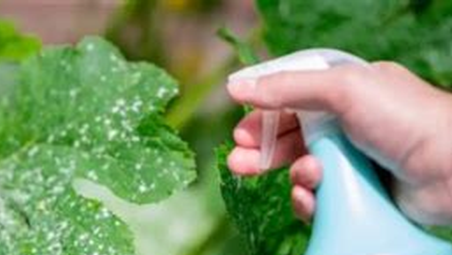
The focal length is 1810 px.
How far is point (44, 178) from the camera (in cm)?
119.5
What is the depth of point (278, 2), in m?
1.28
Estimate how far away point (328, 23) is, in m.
1.29
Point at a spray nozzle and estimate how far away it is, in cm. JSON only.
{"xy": [282, 67], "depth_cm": 106.4}
